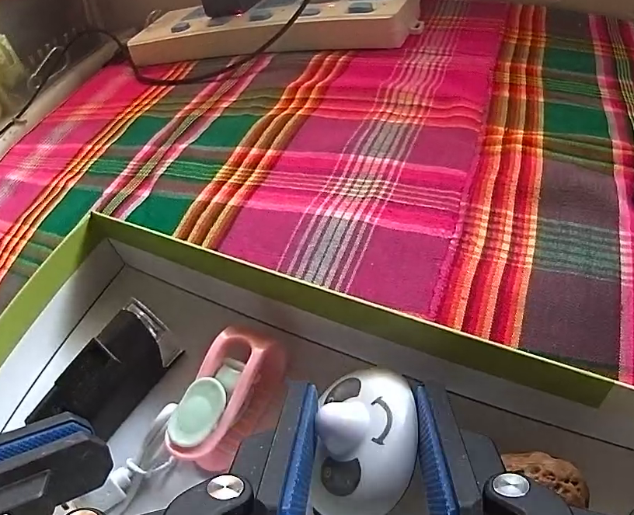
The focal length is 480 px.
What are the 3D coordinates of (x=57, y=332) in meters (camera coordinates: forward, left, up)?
(0.187, 0.115, -0.031)

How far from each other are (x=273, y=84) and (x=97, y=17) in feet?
1.149

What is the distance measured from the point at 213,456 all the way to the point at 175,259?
74 millimetres

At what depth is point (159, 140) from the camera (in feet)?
0.951

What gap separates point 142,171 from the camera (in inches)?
10.65

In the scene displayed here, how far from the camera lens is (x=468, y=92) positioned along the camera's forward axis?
0.254 metres

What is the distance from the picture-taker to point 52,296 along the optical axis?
18.2cm

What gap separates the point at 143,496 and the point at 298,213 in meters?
0.133

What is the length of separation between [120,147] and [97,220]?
0.126 metres

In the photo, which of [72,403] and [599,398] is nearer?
[599,398]

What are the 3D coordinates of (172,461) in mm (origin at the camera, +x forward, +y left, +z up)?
(145, 50, -68)

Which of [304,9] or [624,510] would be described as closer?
[624,510]

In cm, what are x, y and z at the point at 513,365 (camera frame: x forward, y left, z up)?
(11.4, -5.0, -2.8)

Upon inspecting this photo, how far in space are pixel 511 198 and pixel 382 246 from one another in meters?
0.061

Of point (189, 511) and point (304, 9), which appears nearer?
point (189, 511)

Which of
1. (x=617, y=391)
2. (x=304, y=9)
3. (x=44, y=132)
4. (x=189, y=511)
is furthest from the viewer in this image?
(x=44, y=132)

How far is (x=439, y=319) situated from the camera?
161 millimetres

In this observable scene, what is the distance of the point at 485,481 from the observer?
3.06 inches

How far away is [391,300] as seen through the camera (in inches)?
6.71

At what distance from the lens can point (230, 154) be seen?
10.08 inches

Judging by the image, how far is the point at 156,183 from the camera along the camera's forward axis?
253 millimetres

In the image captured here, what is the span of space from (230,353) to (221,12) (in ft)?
1.059

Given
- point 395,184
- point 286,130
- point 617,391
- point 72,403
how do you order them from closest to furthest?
1. point 617,391
2. point 72,403
3. point 395,184
4. point 286,130
